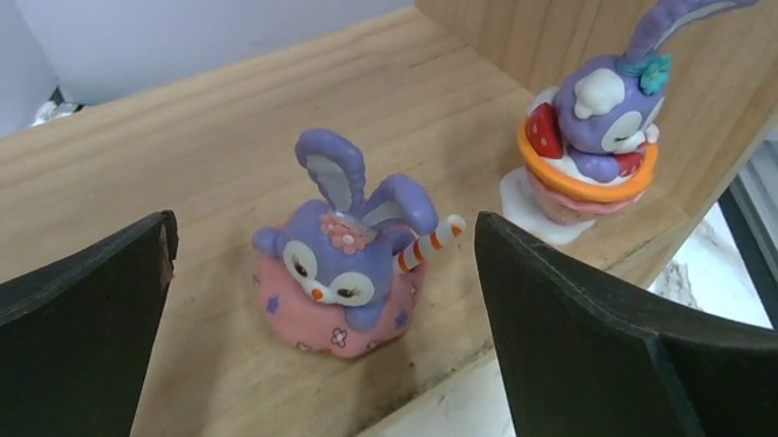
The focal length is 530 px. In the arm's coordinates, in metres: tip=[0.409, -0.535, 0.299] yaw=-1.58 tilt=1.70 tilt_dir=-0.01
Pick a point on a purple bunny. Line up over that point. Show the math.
Purple bunny: pixel (337, 245)
Where the gripper would land: (323, 224)
Gap right in the image ≈ 0.004 m
Gap up in the image ≈ -0.008 m
Image right, in the arm's axes = (cos(yaw), sin(yaw)) = (cos(-1.58), sin(-1.58)) = (-0.009, -1.000)
Image up, in the arm's axes = (-sin(yaw), cos(yaw)) = (1.000, -0.009)
Move = gap right · image right + gap up · image up = 0.004 · (-0.009, -1.000) + (-0.008) · (1.000, -0.009) = (-0.008, -0.004) m
Target = tip + move = (0.409, -0.535) + (-0.008, -0.004) = (0.401, -0.539) m
Distance to move = √((-0.008)² + (-0.004)²) = 0.009 m
Lined up before the move (within 0.02 m)? 0.009 < 0.02, so yes
